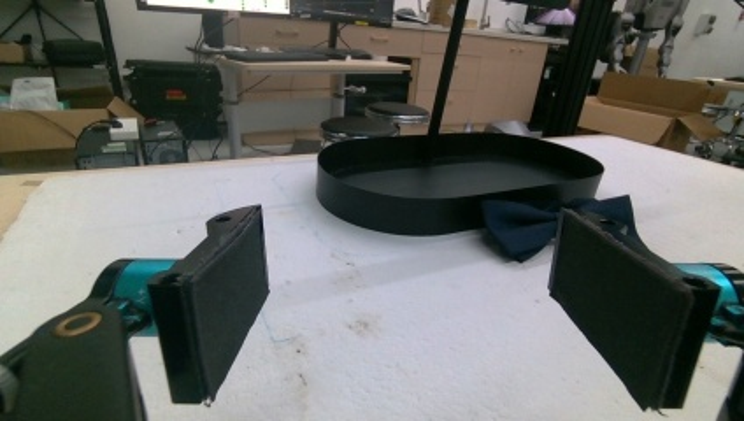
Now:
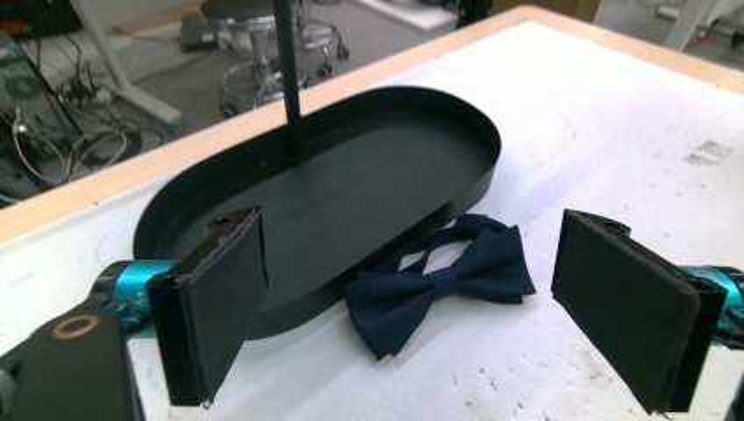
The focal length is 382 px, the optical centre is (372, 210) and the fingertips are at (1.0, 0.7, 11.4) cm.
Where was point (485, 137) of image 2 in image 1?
[581, 172]
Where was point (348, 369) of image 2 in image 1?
[481, 262]
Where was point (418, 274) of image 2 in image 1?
[543, 211]
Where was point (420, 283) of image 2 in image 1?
[545, 214]
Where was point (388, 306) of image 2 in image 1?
[517, 225]
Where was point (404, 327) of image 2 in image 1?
[532, 241]
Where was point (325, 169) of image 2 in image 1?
[449, 172]
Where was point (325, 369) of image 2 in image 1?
[461, 258]
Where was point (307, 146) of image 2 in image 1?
[434, 160]
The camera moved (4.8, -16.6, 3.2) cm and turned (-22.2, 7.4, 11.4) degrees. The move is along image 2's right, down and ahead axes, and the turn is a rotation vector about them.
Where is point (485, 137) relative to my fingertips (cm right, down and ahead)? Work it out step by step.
Match in image 1: (581, 172)
Lens distortion: small
Without the rotation = (581, 172) rotated by (22.2, -7.4, -11.4) degrees = (517, -25)
Disparity in y = -25 - 137 = -162 px
Pixels from centre = -25 - 210 = -235 px
Depth = (focal length * move down - pixels from centre * move ahead) / disparity = (382 * (-16.6) - (-235) * 3.2) / (-162) = (-6341.2 - (-752)) / (-162) = -5589.2 / (-162) = 34.5 cm
Right of the camera = (x - centre x) * depth / focal length = (485 - 372) * 34.5 / 382 = 10.2 cm
Down from the camera = (y - centre y) * depth / focal length = (137 - 210) * 34.5 / 382 = -6.6 cm
Offset = (right, down, depth) - fingertips = (10.2, -6.6, 34.5) - (1.0, 0.7, 11.4) = (9.2, -7.3, 23.1) cm
Is that point where the fingertips would close? no
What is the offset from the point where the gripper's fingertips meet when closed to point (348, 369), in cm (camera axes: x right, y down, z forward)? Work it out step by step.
Match in image 1: (481, 262)
Lens distortion: small
Without the rotation = (481, 262) rotated by (22.2, -7.4, -11.4) degrees = (425, 95)
Disparity in y = 95 - 369 = -274 px
Pixels from centre = 95 - 210 = -115 px
Depth = (focal length * move down - pixels from centre * move ahead) / disparity = (382 * (-16.6) - (-115) * 3.2) / (-274) = (-6341.2 - (-368)) / (-274) = -5973.2 / (-274) = 21.8 cm
Right of the camera = (x - centre x) * depth / focal length = (348 - 372) * 21.8 / 382 = -1.4 cm
Down from the camera = (y - centre y) * depth / focal length = (369 - 210) * 21.8 / 382 = 9.1 cm
Offset = (right, down, depth) - fingertips = (-1.4, 9.1, 21.8) - (1.0, 0.7, 11.4) = (-2.4, 8.4, 10.4) cm
Is that point where the fingertips would close? no
